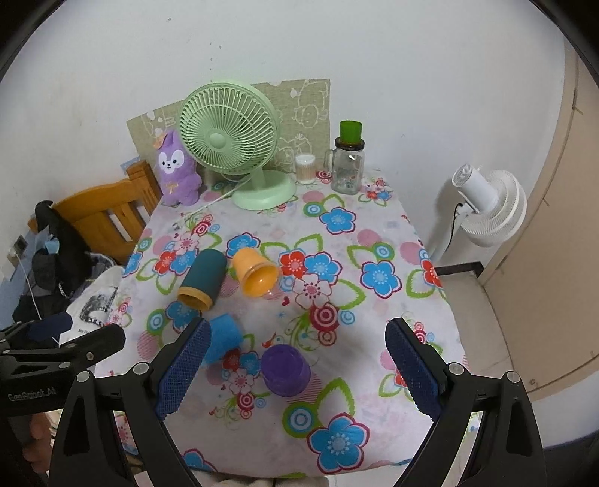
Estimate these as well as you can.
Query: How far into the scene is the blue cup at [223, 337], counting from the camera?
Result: Roughly 0.306 m.
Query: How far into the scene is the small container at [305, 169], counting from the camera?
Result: Roughly 0.589 m.
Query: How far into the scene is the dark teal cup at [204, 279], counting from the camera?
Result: Roughly 0.375 m.
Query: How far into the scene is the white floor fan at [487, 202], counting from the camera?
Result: Roughly 0.532 m.
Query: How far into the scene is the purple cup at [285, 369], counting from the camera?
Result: Roughly 0.249 m.
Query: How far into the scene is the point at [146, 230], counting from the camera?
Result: Roughly 0.557 m.
